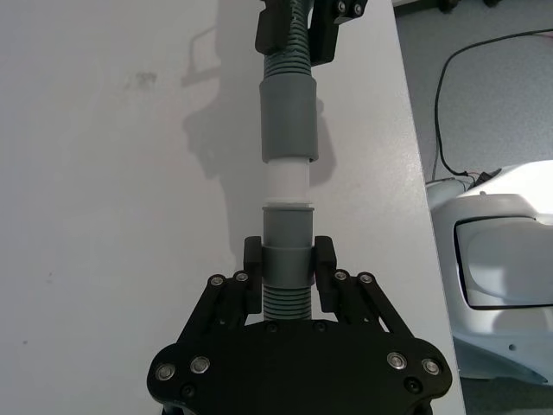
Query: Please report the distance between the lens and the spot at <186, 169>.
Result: Somewhere near 26.2 centimetres.
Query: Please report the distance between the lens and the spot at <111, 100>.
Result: Somewhere near 28.6 centimetres.
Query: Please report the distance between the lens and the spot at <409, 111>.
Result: Somewhere near 23.8 centimetres.
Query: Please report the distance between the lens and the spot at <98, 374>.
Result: Somewhere near 21.2 centimetres.
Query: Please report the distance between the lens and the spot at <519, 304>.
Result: Somewhere near 54.8 centimetres.
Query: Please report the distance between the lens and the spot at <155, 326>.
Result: Somewhere near 22.2 centimetres.
